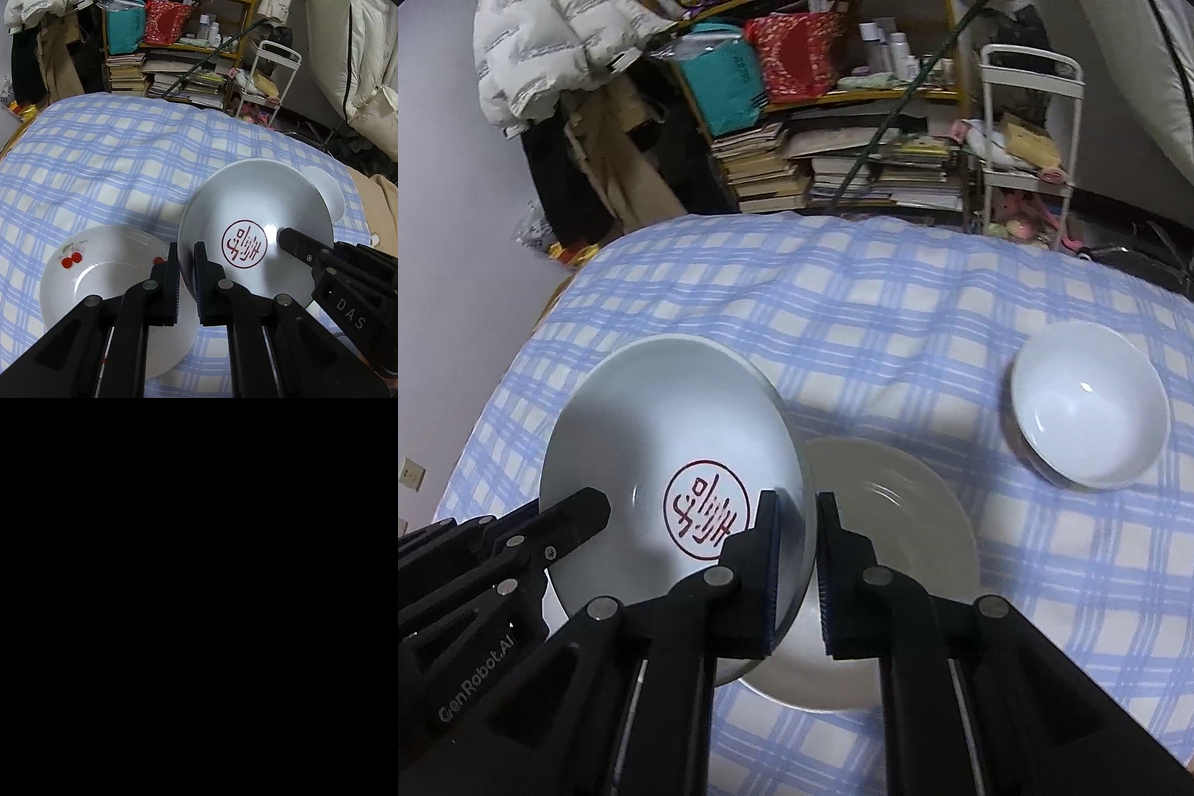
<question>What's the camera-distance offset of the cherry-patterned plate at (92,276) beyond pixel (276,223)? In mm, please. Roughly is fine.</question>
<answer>About 37 mm</answer>
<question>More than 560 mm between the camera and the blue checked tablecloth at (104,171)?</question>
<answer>No</answer>
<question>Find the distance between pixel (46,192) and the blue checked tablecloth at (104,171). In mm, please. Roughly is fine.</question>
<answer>About 108 mm</answer>
